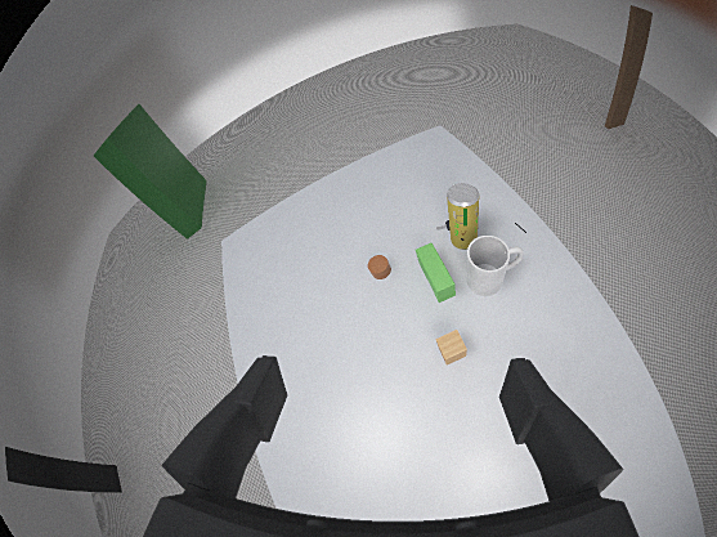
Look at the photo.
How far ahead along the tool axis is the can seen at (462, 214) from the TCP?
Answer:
about 35.8 centimeters
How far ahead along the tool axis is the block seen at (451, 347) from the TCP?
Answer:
about 24.9 centimeters
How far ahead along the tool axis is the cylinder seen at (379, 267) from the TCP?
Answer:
about 40.9 centimeters
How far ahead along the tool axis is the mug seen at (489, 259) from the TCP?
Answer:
about 37.8 centimeters
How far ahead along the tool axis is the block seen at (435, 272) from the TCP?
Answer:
about 35.1 centimeters
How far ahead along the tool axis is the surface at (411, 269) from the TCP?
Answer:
about 41.8 centimeters
